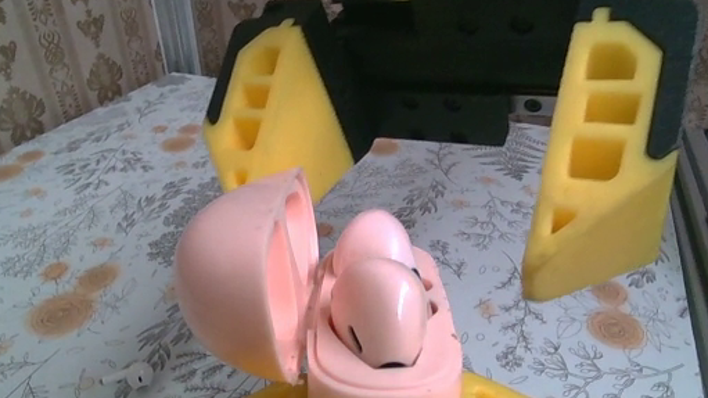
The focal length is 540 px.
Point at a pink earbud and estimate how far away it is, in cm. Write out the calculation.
Pixel: (378, 300)
Edges: (379, 258), (379, 368)
Size in pixels = 368 − 258 = 110 px
True size ≈ 1.4 cm
Distance = focal length × true size / size in pixels = 540 × 1.4 / 110 = 6.9 cm
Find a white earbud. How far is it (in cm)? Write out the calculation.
Pixel: (137, 373)
Edges: (108, 375), (153, 375)
Size in pixels = 153 − 108 = 45 px
True size ≈ 2.9 cm
Distance = focal length × true size / size in pixels = 540 × 2.9 / 45 = 34.8 cm
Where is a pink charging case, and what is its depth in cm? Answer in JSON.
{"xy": [255, 286], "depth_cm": 5.9}
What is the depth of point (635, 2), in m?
0.12
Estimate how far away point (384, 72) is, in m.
0.19
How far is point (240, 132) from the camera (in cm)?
15.7
